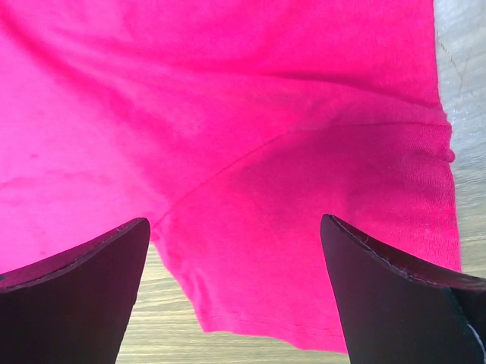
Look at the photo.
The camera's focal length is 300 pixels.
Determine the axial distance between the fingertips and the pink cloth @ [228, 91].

around 7.0 centimeters

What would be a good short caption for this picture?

Bright pink cloth below dark gripper fingers

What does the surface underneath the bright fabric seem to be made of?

It looks like pale, grained wood or a wood-effect material.

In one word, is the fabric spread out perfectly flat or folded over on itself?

Folded

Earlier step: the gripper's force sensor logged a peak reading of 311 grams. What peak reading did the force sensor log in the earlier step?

311 grams

